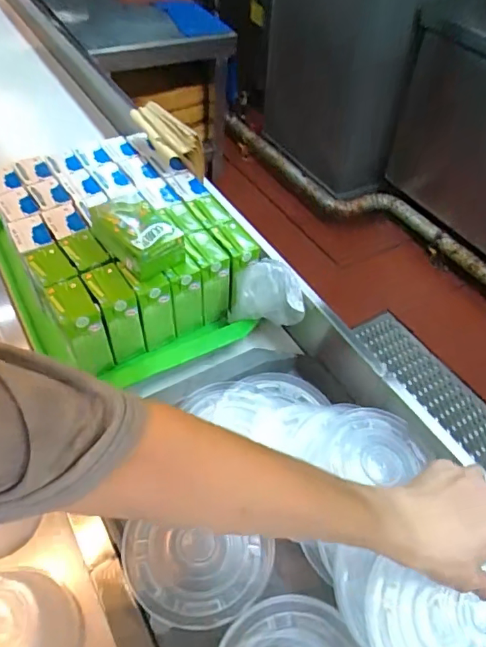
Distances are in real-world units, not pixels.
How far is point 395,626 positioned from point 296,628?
87 millimetres

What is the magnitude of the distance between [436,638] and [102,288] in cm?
45.7

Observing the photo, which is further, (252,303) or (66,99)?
(66,99)

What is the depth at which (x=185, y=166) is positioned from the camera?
69.3 centimetres

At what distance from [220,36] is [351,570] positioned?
3.933ft

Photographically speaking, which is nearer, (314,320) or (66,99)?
(314,320)

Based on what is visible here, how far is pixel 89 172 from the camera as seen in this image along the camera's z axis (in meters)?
0.712

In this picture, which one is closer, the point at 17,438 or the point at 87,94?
the point at 17,438

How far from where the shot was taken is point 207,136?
147.3cm

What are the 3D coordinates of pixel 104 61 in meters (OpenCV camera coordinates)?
(-0.332, -0.628, 1.196)

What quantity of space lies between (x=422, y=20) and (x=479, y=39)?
0.181 m

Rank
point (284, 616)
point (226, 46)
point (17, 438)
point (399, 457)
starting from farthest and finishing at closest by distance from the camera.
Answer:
point (226, 46) > point (399, 457) > point (284, 616) > point (17, 438)

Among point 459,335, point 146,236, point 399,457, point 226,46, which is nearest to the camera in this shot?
point 399,457

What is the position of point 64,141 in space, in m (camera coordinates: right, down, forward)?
(-0.503, -0.513, 1.408)

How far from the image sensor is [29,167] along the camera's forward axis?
0.719 m

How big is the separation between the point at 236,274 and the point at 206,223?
0.084 metres

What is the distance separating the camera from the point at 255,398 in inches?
22.63

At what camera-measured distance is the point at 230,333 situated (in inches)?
24.31

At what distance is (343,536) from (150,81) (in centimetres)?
124.2

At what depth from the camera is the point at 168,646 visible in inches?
16.33

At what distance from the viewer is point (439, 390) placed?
58.59 inches

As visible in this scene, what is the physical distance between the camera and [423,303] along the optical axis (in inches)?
71.68

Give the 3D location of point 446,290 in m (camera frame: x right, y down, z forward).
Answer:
(0.728, -0.120, 1.772)
